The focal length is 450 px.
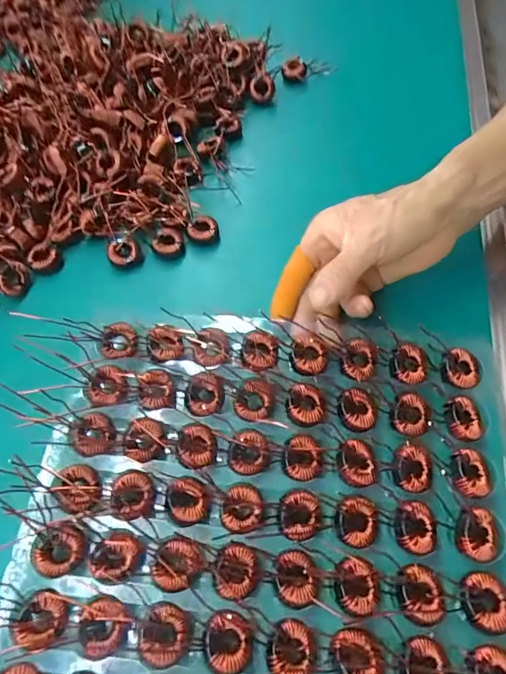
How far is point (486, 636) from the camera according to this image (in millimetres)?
234

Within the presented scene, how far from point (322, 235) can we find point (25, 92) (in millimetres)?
329

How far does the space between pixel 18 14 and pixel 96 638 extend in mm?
637

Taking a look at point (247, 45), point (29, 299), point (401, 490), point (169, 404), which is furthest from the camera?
point (247, 45)

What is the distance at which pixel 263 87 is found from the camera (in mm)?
477

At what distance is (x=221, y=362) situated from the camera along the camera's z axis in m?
0.311

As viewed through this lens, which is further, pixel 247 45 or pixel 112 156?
pixel 247 45

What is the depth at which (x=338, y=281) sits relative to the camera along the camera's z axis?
30.3 cm

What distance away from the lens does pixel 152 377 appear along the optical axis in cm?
30.1

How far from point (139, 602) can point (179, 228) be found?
10.69 inches

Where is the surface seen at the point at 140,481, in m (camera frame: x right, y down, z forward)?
(-0.069, 0.088, 0.275)

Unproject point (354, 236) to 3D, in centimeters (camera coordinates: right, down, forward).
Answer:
(6.8, -6.7, 29.9)

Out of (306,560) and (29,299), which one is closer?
(306,560)

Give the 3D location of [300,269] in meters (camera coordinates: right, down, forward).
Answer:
(0.035, -0.049, 0.330)

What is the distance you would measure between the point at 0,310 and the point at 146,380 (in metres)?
0.147

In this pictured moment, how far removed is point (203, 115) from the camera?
44.4cm

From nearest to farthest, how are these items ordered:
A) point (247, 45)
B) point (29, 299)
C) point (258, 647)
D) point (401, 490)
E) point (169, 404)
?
point (258, 647) < point (401, 490) < point (169, 404) < point (29, 299) < point (247, 45)

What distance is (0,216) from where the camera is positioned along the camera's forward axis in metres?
0.380

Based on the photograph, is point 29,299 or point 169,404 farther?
point 29,299

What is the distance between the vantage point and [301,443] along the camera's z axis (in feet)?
0.932

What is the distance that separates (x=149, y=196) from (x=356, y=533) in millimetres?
300

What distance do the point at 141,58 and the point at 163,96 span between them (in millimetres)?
42

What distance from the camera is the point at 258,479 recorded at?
0.277 metres
